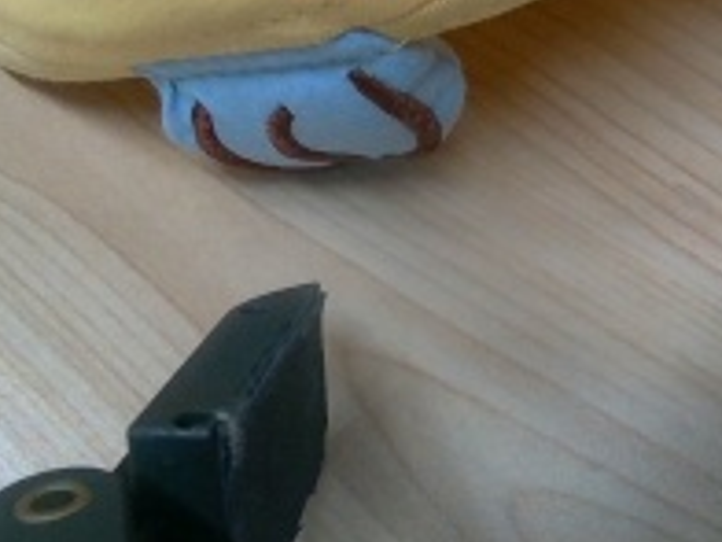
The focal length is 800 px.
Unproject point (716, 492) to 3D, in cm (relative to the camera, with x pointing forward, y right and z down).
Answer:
(9.9, 4.7, 2.9)

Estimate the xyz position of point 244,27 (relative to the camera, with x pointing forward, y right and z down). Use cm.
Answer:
(11.5, -1.5, -3.3)

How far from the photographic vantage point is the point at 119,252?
0.131 metres

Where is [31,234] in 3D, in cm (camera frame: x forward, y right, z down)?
(13.5, -5.1, -0.6)

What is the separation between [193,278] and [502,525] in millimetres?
60

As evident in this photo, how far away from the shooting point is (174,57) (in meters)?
0.122

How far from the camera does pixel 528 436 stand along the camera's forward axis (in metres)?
0.107

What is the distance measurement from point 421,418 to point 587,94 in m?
0.067

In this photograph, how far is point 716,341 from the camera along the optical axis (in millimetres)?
111

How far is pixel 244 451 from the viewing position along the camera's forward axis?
0.069 metres

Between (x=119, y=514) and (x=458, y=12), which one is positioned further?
(x=458, y=12)

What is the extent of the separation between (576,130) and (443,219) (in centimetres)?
2.9

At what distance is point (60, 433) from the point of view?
11.5 centimetres

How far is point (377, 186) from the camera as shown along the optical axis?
0.436ft

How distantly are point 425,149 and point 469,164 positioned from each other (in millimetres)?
11

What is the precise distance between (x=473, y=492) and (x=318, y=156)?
56 mm

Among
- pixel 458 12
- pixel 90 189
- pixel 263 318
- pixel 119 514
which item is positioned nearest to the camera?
pixel 119 514

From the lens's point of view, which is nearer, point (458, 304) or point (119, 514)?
point (119, 514)

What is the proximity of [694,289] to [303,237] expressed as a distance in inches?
2.40

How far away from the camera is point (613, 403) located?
10.8cm

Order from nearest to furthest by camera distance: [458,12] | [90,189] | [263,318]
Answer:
[263,318] → [458,12] → [90,189]

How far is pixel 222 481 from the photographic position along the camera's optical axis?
0.067 m
